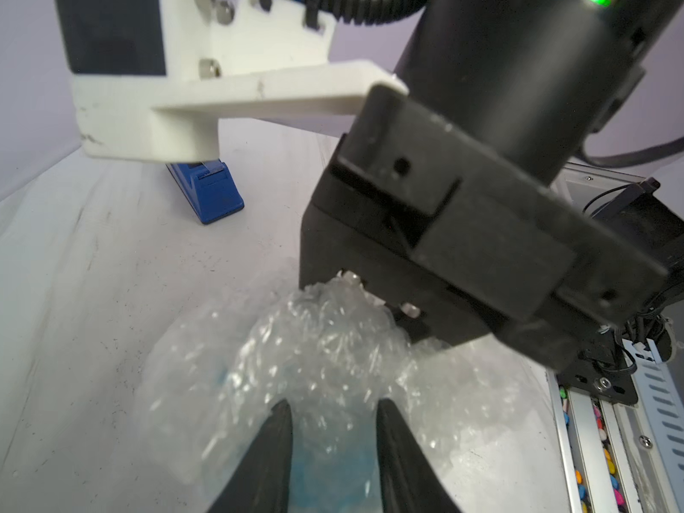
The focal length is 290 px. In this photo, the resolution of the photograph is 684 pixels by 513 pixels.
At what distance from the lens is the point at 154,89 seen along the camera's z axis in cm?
8.1

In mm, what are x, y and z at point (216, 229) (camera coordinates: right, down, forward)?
(-166, -34, 382)

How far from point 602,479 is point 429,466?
316mm

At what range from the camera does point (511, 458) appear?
0.848 feet

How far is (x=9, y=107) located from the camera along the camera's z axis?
1.283 feet

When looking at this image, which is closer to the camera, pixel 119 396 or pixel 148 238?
pixel 119 396

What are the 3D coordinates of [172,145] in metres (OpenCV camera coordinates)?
(-0.053, -0.033, 0.089)

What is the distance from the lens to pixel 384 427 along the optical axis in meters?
0.078

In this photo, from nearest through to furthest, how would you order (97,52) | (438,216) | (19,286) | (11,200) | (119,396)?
(438,216)
(97,52)
(119,396)
(19,286)
(11,200)

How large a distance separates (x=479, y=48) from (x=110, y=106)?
10.1 cm

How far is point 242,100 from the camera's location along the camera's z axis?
78mm

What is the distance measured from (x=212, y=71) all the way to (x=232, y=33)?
0.038ft

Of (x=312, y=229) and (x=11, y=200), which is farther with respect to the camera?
(x=11, y=200)

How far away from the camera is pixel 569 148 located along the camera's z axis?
67 mm

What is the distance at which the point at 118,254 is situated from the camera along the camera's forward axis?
13.66 inches

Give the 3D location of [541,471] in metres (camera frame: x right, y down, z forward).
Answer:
(0.176, 0.177, 0.254)

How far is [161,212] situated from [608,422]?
561 mm

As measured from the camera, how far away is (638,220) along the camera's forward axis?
26.4 cm

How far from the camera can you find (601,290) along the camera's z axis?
6.1 cm

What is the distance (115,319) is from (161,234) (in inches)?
4.43

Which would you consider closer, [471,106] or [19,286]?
[471,106]

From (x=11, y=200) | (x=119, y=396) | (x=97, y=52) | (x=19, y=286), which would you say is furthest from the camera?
(x=11, y=200)

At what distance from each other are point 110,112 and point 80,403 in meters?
0.284
